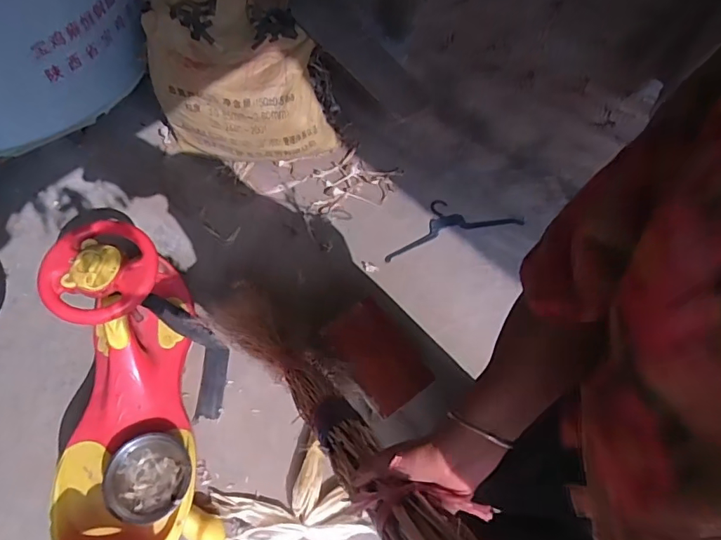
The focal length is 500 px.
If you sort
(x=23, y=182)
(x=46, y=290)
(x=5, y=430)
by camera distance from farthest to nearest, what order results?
(x=23, y=182) → (x=5, y=430) → (x=46, y=290)

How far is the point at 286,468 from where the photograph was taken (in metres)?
1.233

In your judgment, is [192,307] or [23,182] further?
[23,182]

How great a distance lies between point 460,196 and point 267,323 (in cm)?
82.2

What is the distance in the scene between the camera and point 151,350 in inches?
46.70

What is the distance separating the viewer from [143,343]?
3.894 ft

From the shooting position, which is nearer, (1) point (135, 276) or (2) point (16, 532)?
(1) point (135, 276)

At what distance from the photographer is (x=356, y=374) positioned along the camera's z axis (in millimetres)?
1149

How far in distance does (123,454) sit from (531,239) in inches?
50.58

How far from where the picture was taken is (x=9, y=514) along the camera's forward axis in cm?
115.4

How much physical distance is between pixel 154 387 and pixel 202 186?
2.479ft

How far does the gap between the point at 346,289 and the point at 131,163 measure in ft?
2.729

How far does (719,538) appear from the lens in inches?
9.65

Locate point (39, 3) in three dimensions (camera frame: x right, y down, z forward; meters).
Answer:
(-0.868, -0.720, 1.304)

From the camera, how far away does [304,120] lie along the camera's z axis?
5.221 ft

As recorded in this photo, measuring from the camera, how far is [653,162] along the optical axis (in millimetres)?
265

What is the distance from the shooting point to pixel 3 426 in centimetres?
124.6

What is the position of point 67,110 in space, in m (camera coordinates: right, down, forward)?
(-0.949, -0.518, 1.568)

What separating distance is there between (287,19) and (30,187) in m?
1.073

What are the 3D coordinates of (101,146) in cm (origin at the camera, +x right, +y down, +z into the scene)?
(-94.2, -44.8, 176.5)

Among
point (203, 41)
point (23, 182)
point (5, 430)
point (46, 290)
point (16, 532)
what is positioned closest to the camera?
point (46, 290)

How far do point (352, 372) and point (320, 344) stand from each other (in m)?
0.101

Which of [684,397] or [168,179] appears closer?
[684,397]
